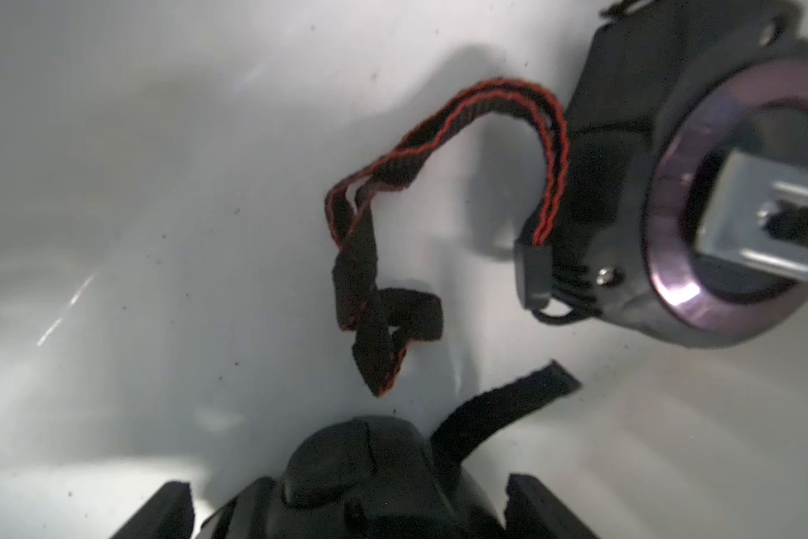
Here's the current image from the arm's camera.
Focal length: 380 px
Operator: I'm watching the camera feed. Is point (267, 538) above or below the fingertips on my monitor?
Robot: below
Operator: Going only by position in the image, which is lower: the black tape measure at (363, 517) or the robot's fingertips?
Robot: the black tape measure at (363, 517)
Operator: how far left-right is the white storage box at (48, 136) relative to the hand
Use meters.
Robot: left: 0.067 m
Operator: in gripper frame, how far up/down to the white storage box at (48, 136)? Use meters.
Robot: up: 0.074 m
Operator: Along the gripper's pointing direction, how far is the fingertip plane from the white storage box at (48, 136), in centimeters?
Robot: 2.7 cm
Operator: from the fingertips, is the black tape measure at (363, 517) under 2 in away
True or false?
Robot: true
